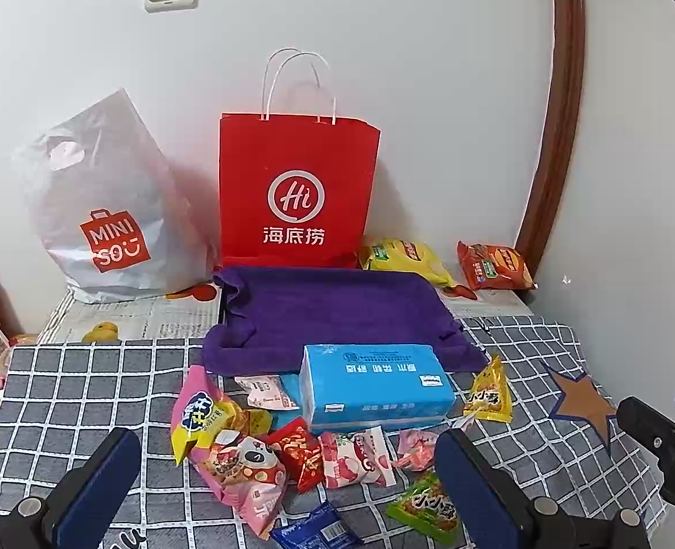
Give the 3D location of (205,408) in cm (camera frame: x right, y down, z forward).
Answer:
(-11.1, 11.2, 26.7)

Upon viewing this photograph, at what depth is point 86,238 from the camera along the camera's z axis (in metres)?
0.419

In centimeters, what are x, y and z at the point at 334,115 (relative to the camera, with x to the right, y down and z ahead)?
(0.3, -28.4, 58.1)

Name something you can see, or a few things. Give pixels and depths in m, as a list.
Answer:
- dark blue packet (316, 537): 0.221 m
- blue tissue box (373, 385): 0.336 m
- grey plastic bag (106, 219): 0.409 m
- purple fabric tray (330, 311): 0.533 m
- red paper bag (298, 196): 0.520 m

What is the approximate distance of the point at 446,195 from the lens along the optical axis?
715 millimetres

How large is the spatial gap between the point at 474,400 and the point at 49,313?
857 mm

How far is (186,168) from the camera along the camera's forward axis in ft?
1.838

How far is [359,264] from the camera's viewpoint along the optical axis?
0.629 metres

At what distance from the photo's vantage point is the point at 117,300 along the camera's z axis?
0.479m

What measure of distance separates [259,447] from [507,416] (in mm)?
315

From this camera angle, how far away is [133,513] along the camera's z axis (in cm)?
21.5

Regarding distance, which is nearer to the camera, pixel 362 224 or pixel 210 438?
pixel 210 438

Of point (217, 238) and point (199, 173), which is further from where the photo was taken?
point (217, 238)

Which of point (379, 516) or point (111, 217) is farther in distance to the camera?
point (111, 217)

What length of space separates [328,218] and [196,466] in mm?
400

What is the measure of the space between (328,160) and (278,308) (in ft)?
0.767

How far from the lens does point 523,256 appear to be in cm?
79.8

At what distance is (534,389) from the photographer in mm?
445
